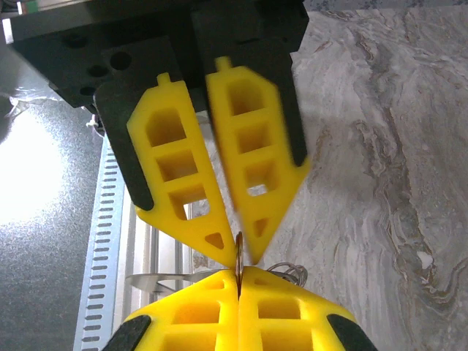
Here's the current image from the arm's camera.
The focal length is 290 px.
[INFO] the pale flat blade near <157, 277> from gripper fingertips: 27.6 centimetres
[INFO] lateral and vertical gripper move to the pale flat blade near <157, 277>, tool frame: left: 9.3 centimetres, down: 18.2 centimetres
